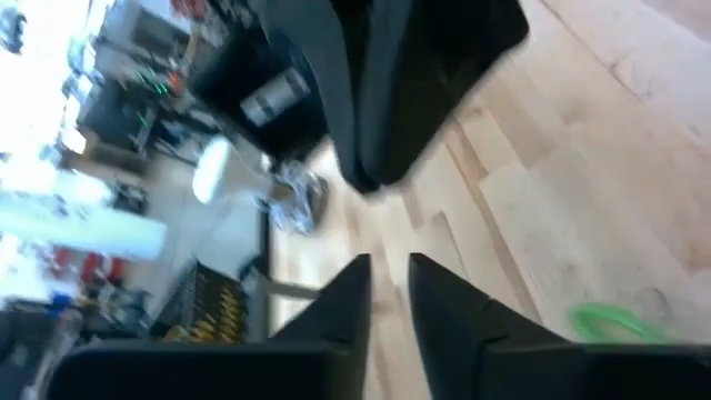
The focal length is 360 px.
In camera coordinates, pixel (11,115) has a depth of 365.2 centimetres.
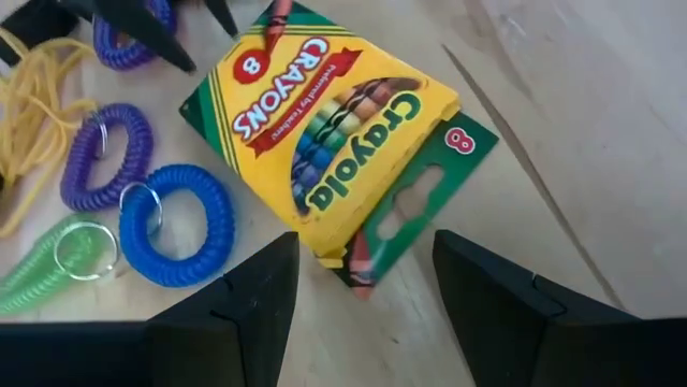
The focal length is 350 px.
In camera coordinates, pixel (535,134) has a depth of 11.4 centimetres.
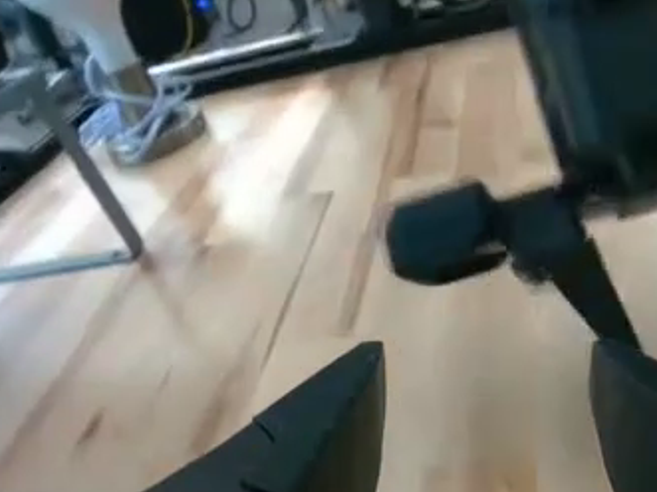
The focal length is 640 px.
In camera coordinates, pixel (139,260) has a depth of 47.3 centimetres.
